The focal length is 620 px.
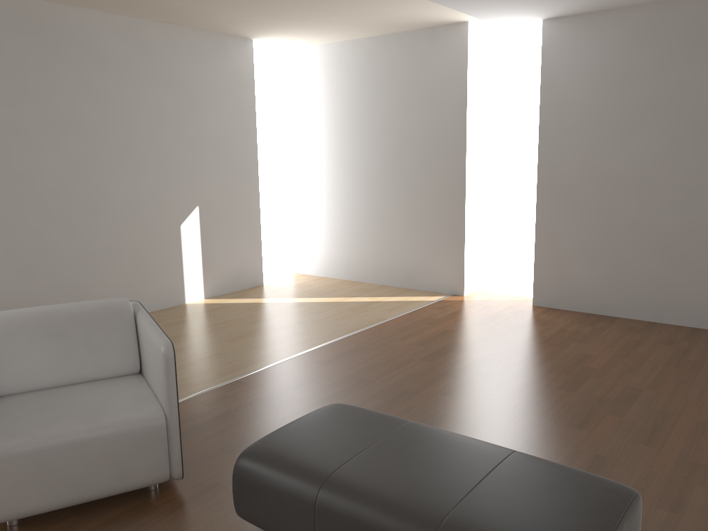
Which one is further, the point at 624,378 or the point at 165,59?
the point at 165,59

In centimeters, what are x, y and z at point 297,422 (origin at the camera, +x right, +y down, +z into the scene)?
(-23, 63, 250)

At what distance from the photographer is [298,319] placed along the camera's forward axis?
211 inches

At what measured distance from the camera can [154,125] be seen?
218 inches

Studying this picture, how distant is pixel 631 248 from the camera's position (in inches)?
201

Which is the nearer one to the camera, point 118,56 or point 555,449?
point 555,449

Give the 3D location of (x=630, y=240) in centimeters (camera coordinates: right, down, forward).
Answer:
(229, -21, 511)

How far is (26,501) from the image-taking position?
2.32 metres

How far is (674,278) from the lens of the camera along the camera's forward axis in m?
4.95

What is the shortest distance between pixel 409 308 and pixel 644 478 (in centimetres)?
313

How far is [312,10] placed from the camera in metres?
5.14

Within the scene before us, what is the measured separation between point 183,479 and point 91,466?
0.45 metres

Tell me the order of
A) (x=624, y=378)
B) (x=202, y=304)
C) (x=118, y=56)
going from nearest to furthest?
(x=624, y=378) → (x=118, y=56) → (x=202, y=304)

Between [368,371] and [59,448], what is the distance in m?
2.09

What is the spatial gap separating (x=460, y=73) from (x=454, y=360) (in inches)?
115

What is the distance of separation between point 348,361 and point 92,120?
293 cm

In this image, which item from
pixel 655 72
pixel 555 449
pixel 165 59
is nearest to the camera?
pixel 555 449

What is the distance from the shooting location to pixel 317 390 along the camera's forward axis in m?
3.74

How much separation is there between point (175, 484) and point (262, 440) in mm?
616

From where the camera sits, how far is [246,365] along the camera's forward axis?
13.8ft

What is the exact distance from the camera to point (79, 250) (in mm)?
5094

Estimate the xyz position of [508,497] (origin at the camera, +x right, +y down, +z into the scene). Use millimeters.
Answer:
(479, 718, 1912)

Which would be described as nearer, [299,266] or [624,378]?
[624,378]
